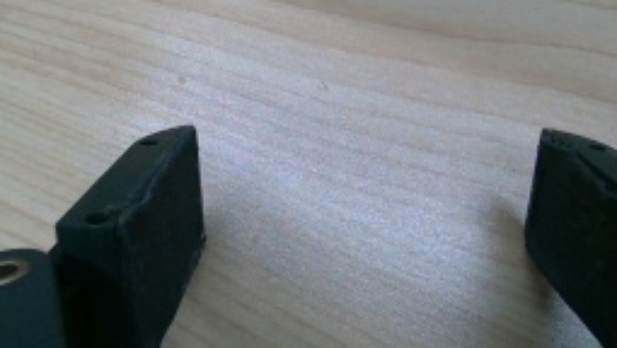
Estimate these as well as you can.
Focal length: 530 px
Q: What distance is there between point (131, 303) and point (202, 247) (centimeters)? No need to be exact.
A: ~4cm
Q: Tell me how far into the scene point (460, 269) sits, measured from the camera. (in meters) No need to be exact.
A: 0.11m.
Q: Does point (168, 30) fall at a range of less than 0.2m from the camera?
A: Yes.
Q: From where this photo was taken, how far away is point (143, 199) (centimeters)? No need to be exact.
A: Its depth is about 7cm.
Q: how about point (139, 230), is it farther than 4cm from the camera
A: Yes.
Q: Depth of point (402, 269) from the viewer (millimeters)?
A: It's 106mm away.
